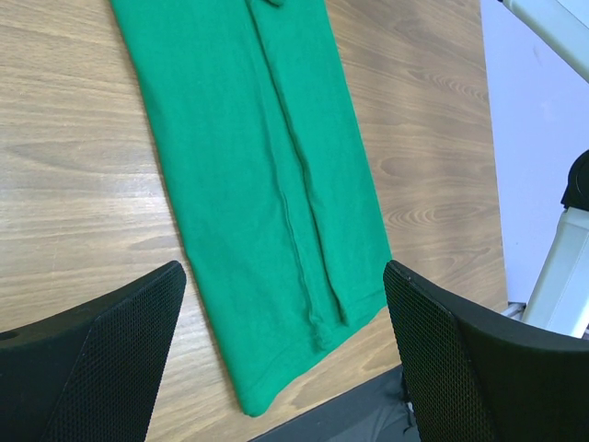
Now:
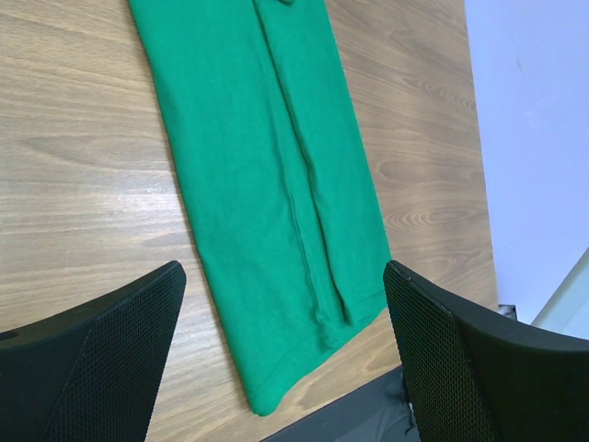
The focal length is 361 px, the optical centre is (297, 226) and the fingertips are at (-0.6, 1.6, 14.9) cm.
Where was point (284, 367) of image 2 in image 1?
[276, 368]
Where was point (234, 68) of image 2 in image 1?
[223, 68]
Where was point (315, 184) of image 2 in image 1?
[310, 184]
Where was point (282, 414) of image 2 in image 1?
[274, 414]
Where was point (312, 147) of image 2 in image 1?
[307, 146]
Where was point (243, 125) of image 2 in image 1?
[234, 126]
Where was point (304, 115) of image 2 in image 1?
[298, 114]
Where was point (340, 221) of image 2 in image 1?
[336, 221]
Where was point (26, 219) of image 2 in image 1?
[11, 225]
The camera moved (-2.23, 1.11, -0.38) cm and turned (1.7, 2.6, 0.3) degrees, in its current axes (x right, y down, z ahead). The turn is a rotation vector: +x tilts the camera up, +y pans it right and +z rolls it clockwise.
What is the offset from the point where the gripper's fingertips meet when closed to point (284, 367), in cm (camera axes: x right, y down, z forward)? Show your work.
In image 1: (276, 368)
Lens distortion: small
Corrected for the turn = (276, 368) rotated by (-1.7, -2.6, -0.3) degrees = (260, 381)
Shift in x = 260 − 284 = -24 px
Pixels from centre = 260 − 297 = -37 px
Depth = (focal length × move right − pixels from centre × move ahead) / shift = (361 × (-2.23) − (-37) × (-0.38)) / (-24) = (-805.03 − 14.06) / (-24) = -819.09 / (-24) = 34.1 cm
Right of the camera = (x − centre x) × depth / focal length = (284 − 297) × 34.1 / 361 = -1.2 cm
Down from the camera = (y − centre y) × depth / focal length = (367 − 226) × 34.1 / 361 = 13.3 cm
From the fingertips = (right, down, depth) − fingertips = (-1.2, 13.3, 34.1) − (-0.6, 1.6, 14.9) = (-0.6, 11.7, 19.2) cm
Between the fingers? no
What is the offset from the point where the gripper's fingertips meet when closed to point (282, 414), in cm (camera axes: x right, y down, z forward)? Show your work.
In image 1: (274, 414)
Lens distortion: small
Corrected for the turn = (274, 414) rotated by (-1.7, -2.6, -0.3) degrees = (258, 429)
Shift in x = 258 − 282 = -24 px
Pixels from centre = 258 − 297 = -39 px
Depth = (focal length × move right − pixels from centre × move ahead) / shift = (361 × (-2.23) − (-39) × (-0.38)) / (-24) = (-805.03 − 14.82) / (-24) = -819.85 / (-24) = 34.2 cm
Right of the camera ≈ -1.4 cm
Down from the camera ≈ 18.0 cm
From the fingertips = (right, down, depth) − fingertips = (-1.4, 18.0, 34.2) − (-0.6, 1.6, 14.9) = (-0.8, 16.4, 19.3) cm
Between the fingers? no
